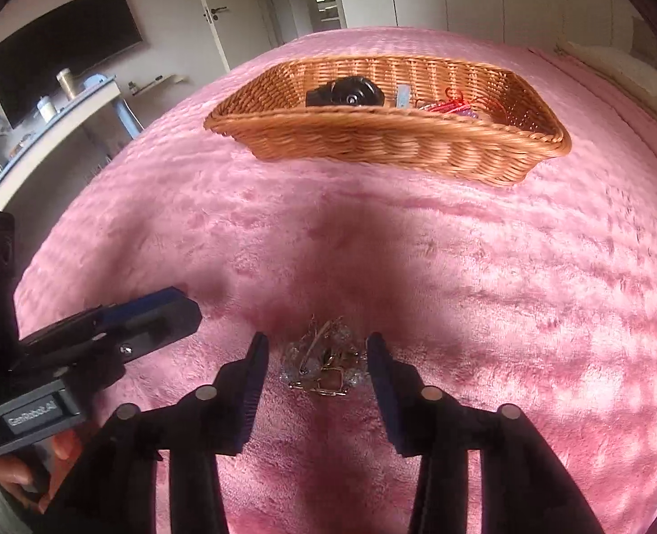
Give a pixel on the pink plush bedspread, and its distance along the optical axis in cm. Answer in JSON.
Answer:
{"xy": [501, 297], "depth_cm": 12.9}

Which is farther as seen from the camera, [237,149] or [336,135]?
[237,149]

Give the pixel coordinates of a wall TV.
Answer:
(60, 50)

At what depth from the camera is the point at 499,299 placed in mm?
128

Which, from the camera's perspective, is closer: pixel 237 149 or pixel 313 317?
pixel 313 317

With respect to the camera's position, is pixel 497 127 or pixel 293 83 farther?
pixel 293 83

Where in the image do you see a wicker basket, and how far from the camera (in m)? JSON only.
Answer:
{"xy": [388, 135], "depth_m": 0.170}

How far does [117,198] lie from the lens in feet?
0.904

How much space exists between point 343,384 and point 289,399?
1.01 inches

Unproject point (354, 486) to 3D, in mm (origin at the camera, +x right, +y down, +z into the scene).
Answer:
(12, 90, 88)

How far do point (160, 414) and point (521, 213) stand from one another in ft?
0.749

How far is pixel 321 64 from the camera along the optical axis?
0.910ft

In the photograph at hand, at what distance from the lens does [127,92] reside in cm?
111.0

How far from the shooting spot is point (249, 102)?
238 millimetres

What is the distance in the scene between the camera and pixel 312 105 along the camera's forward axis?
0.195 metres

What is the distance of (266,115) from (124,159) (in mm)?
383

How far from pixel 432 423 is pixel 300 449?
0.064 meters

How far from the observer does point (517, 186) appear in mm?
178

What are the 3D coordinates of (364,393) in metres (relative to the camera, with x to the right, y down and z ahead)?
(0.016, 0.056, 0.113)

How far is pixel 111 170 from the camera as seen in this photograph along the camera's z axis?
360 mm
